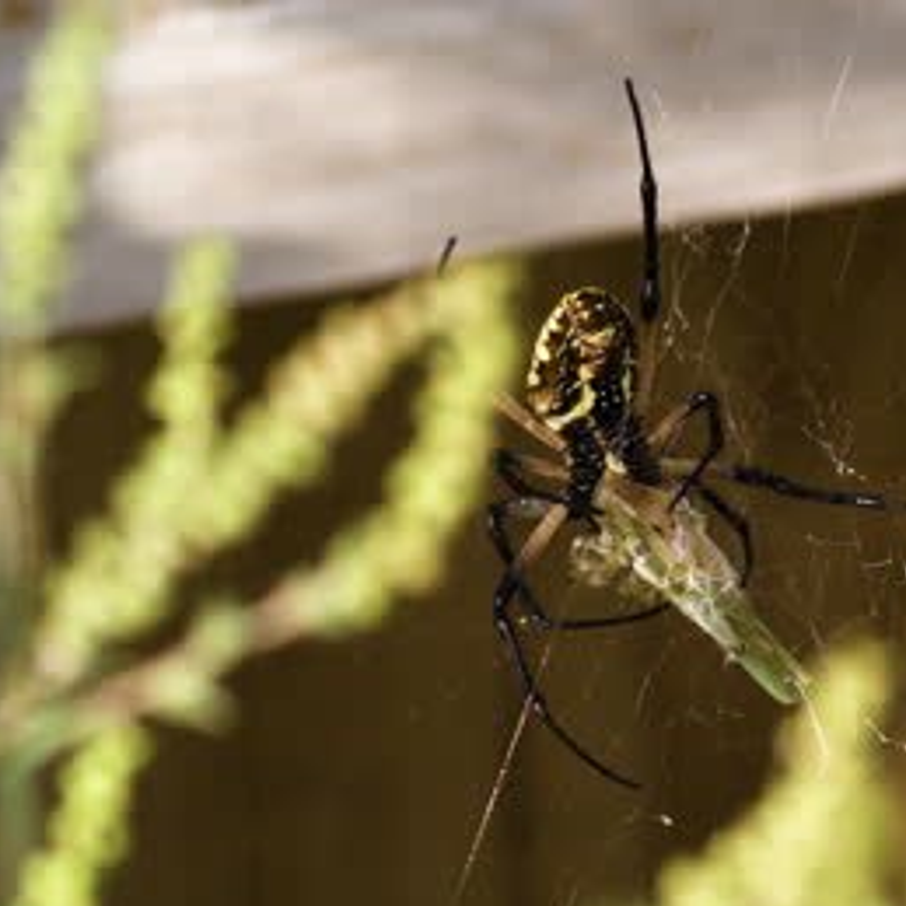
**the depth at the yellow garden spider? Use a full sentence.**
Judging by eye, the yellow garden spider is 29.3 centimeters from the camera.

